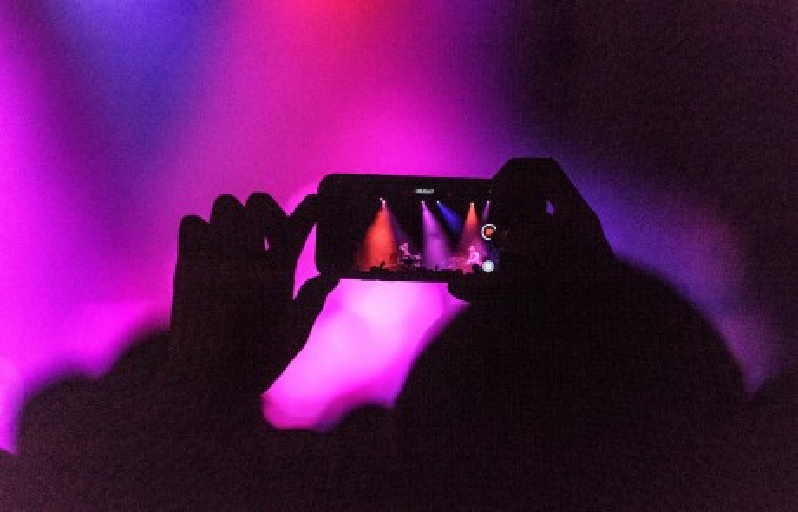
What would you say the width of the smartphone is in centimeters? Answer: approx. 7.3 centimeters
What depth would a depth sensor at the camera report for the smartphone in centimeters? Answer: approx. 55.1 centimeters
